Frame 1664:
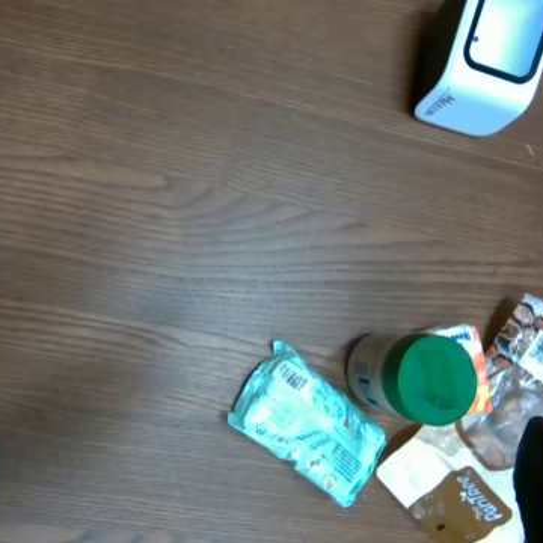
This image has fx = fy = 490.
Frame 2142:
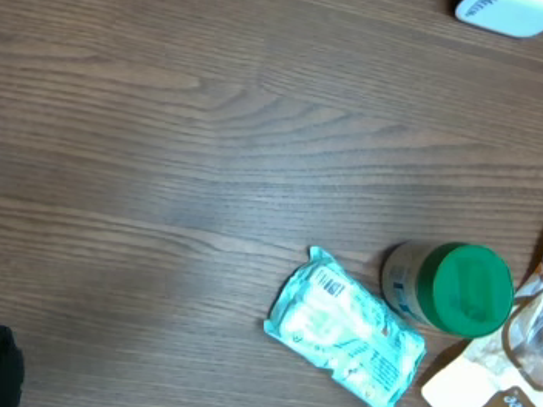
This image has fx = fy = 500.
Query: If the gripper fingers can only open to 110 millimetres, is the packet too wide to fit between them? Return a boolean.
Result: false
